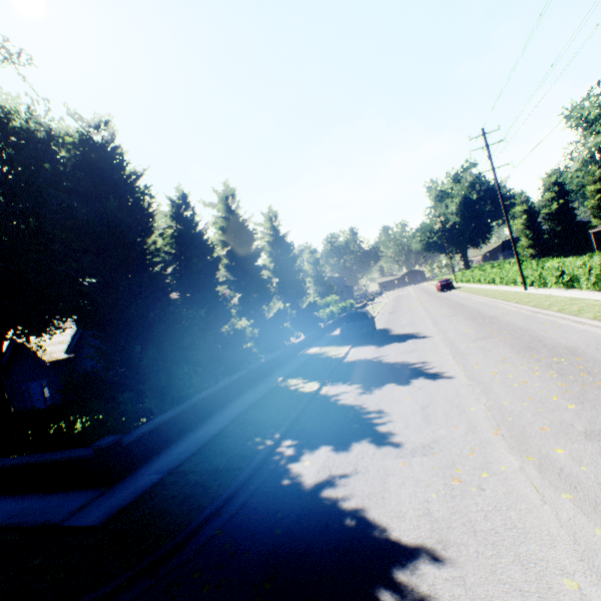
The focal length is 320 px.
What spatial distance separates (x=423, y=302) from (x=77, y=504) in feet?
107

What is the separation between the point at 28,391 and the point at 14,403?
3.94 meters

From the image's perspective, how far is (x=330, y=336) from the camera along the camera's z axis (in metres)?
23.6

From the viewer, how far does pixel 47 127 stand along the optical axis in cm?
1269

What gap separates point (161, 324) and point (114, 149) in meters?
6.21

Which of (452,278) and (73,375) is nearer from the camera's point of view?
(73,375)

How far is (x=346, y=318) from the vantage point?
19.9m

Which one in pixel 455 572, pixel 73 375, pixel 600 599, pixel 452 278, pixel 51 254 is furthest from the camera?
pixel 452 278

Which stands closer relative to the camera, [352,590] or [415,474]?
[352,590]

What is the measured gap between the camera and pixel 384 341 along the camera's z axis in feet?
54.3

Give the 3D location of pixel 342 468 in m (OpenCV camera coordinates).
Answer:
(0.73, 2.88, 5.52)

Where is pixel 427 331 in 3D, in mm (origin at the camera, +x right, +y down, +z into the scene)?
(6524, 1604, 16292)

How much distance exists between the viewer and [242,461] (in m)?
6.52

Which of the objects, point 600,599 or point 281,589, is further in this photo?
point 281,589

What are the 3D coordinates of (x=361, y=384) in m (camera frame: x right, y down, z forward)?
(1.94, 2.65, 10.07)

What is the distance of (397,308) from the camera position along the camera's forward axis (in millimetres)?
34355

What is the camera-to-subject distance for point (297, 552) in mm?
3879

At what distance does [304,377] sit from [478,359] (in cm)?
608

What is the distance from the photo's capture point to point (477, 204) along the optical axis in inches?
2652

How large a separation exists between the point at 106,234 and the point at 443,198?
70363 mm

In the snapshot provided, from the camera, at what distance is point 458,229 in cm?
6926

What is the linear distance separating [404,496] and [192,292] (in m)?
11.6

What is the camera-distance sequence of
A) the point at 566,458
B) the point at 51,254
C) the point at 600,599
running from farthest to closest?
the point at 51,254 → the point at 566,458 → the point at 600,599
